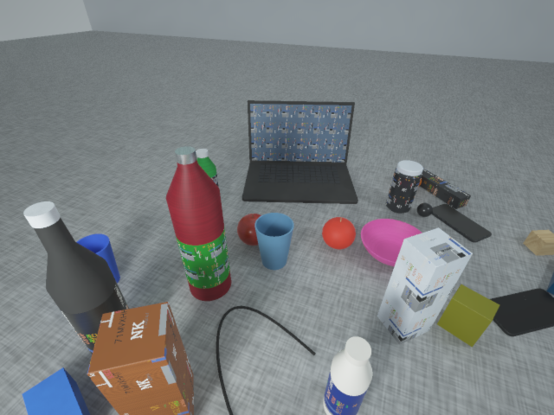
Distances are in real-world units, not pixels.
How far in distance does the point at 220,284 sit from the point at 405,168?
546mm

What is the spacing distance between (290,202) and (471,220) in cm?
49.6

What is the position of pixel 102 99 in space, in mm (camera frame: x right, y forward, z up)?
(-985, 1672, 608)

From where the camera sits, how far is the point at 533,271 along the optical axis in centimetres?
67.0

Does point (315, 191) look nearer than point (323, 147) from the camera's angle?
Yes

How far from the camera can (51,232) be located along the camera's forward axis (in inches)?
13.86

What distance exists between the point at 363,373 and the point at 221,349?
10.36 inches

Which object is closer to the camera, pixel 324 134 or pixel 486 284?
pixel 486 284

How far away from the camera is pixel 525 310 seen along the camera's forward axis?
57.7 centimetres

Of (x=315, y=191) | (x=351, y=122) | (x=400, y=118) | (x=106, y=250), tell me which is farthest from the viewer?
(x=400, y=118)

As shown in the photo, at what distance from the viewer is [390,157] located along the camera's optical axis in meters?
1.12

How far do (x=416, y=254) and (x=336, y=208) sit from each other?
425 mm

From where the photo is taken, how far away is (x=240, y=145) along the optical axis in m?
1.20

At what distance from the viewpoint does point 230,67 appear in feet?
7.87

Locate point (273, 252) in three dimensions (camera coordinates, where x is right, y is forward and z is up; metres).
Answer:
(-0.008, 0.623, -0.094)

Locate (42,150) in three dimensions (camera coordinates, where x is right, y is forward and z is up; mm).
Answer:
(-910, 1151, 224)

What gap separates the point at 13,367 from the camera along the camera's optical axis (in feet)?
1.62

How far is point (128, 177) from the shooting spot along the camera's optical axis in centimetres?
98.7

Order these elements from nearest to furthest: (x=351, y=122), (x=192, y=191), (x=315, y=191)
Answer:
(x=192, y=191) < (x=315, y=191) < (x=351, y=122)

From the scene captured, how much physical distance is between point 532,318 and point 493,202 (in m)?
0.42

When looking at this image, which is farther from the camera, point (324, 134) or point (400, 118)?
point (400, 118)

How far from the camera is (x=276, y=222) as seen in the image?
2.189 ft

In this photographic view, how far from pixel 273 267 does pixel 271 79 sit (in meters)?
1.76
